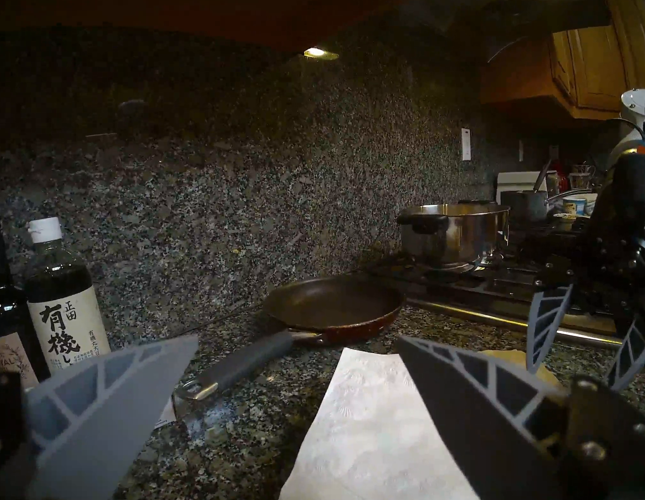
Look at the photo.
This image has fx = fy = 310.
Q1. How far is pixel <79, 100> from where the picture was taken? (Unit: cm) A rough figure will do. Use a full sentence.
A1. Along the camera's viewing axis, pixel <79, 100> is 33cm out.

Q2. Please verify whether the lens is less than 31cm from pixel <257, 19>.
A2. No.

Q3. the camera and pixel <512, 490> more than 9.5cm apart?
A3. No.

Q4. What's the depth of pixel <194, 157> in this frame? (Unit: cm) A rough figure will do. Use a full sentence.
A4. The estimated depth of pixel <194, 157> from the camera is 45cm.

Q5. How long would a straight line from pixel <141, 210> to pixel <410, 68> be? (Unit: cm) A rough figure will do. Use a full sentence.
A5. Measured in 3D, the distance from pixel <141, 210> to pixel <410, 68> is 78cm.

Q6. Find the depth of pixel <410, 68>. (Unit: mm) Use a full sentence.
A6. In this image, the depth of pixel <410, 68> is roughly 820mm.

